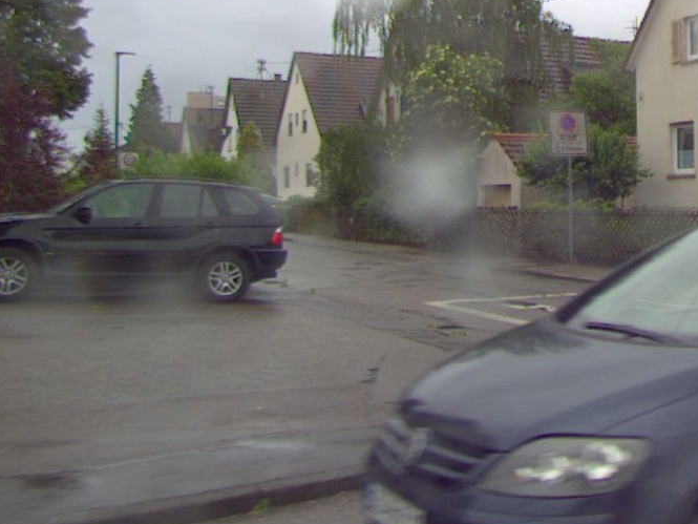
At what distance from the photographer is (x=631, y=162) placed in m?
26.6

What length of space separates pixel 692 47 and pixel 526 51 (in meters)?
11.3

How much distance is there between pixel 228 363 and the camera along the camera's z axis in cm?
916

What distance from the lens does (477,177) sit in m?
31.7

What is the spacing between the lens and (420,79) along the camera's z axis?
1255 inches

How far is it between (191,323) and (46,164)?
334 inches

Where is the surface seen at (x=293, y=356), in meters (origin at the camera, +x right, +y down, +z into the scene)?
(-0.44, 0.80, 9.54)

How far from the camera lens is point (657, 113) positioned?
87.9 feet

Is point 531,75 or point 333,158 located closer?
point 531,75

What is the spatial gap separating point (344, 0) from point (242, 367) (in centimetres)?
2746

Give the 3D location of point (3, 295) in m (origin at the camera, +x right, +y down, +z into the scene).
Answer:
(-4.39, 0.38, 14.96)

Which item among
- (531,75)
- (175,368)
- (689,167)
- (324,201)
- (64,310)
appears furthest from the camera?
(324,201)

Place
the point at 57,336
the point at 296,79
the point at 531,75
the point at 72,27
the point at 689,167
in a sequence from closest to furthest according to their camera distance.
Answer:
the point at 57,336
the point at 689,167
the point at 72,27
the point at 531,75
the point at 296,79

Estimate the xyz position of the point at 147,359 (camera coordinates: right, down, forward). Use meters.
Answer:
(-1.67, 0.79, 9.57)

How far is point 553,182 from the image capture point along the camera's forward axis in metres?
25.9

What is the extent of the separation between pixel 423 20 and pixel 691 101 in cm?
1368

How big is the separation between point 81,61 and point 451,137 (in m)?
11.0

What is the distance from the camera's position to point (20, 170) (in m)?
18.5

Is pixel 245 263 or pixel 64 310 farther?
pixel 245 263

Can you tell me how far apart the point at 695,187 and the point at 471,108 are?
9.04 meters

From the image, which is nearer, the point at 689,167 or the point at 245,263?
the point at 245,263

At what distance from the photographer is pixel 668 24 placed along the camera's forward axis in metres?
26.1

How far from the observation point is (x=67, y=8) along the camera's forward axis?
32.3 meters
